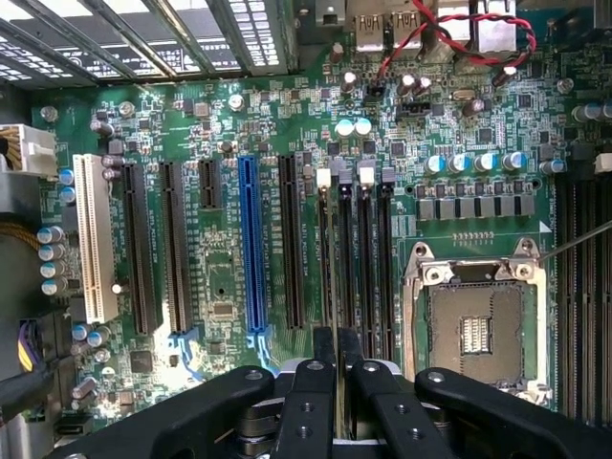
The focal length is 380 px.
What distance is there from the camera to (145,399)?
21.0 cm

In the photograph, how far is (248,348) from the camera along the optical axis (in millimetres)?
207

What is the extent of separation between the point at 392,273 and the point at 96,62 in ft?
0.64

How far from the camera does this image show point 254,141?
0.655 ft

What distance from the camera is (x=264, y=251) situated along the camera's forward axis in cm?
20.4

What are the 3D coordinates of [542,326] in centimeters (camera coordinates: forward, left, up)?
(20.2, -12.9, -5.0)

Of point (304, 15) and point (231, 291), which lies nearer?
point (304, 15)

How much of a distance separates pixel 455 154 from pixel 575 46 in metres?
0.08

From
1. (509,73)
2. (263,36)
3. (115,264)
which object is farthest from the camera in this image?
(115,264)

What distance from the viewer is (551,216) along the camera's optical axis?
0.20 meters

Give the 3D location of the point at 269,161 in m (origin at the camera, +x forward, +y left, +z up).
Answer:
(0.200, 0.019, 0.039)

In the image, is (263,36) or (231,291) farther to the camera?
(231,291)

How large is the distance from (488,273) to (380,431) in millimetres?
145

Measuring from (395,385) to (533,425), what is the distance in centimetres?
3.3

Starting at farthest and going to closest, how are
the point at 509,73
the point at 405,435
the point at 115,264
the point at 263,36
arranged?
the point at 115,264 > the point at 509,73 > the point at 263,36 > the point at 405,435

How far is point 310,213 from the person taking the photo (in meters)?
0.20

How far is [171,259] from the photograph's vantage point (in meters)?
0.20

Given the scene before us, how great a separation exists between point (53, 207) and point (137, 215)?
0.05 metres

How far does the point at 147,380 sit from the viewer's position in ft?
0.69

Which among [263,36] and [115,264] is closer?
[263,36]

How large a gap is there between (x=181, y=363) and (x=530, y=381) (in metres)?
0.19

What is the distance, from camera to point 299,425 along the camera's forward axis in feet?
0.26

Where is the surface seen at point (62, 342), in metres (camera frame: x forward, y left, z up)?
(0.198, 0.129, -0.058)
